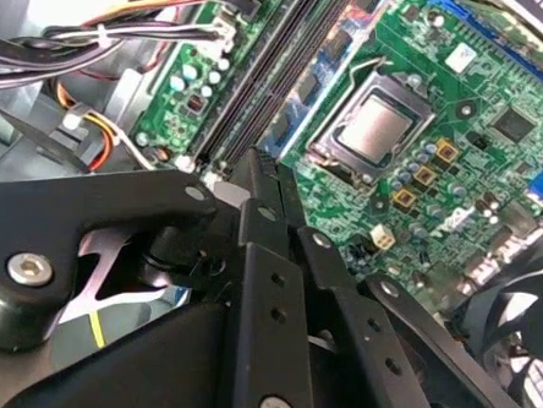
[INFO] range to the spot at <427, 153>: 11.7 inches
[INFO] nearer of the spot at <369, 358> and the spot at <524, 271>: the spot at <369, 358>
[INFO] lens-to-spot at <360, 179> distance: 12.0 inches
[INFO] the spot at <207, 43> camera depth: 9.2 inches
